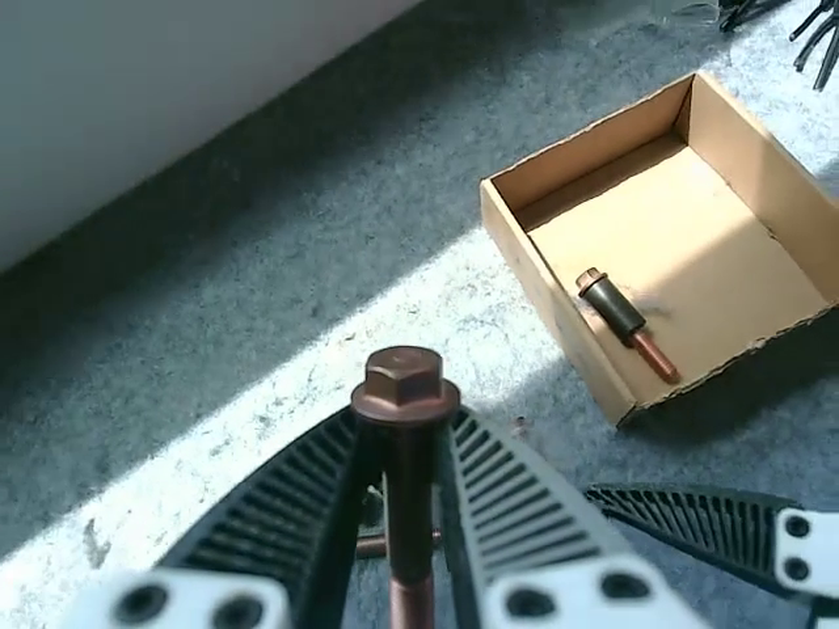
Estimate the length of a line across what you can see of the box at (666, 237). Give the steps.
Actual span: about 15.8 cm
Edge pixels: (539, 312), (797, 162)
Span in the image = sqrt((797 - 539)^2 + (312 - 162)^2) = 298 px
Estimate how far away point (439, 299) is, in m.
0.374
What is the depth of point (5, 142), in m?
0.369
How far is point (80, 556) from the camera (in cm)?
34.2
